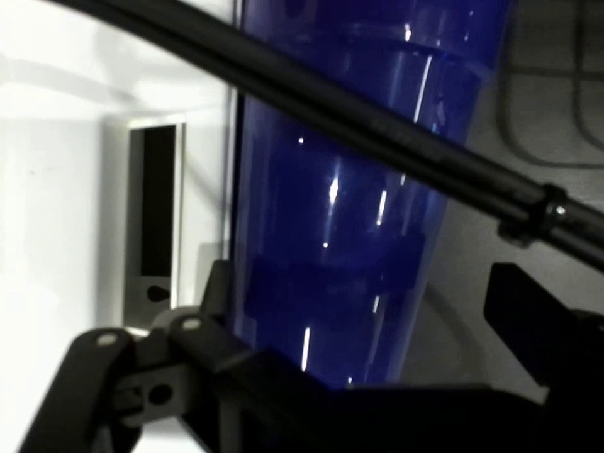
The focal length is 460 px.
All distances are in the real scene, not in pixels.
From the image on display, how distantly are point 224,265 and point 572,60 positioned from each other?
0.176 m

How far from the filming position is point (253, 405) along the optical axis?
0.086 m

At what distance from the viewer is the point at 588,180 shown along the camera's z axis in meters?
0.210

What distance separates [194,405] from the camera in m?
0.114

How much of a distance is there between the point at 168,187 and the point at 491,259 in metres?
0.145

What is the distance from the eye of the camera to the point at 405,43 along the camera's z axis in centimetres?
12.3

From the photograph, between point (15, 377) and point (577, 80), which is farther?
point (577, 80)

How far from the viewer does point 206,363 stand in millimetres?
98

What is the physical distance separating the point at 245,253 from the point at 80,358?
0.063m

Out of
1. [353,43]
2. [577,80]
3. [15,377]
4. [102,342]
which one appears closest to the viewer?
[102,342]

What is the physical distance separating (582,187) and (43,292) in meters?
0.221

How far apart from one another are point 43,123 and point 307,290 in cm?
10.2

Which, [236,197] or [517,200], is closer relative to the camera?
[517,200]

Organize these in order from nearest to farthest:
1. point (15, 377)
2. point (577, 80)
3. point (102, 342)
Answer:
1. point (102, 342)
2. point (15, 377)
3. point (577, 80)

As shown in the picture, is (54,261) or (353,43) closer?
(353,43)

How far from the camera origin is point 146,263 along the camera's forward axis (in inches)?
6.93

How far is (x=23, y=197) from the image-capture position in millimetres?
146

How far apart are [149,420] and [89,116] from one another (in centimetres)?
10.0

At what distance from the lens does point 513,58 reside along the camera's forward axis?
0.208m

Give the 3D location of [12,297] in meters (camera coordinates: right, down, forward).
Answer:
(-0.094, 0.023, 0.145)

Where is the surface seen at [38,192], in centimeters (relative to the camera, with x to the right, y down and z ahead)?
(-8.6, -1.1, 14.7)

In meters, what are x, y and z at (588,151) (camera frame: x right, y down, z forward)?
(0.125, -0.033, 0.210)

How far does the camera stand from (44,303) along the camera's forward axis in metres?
0.148
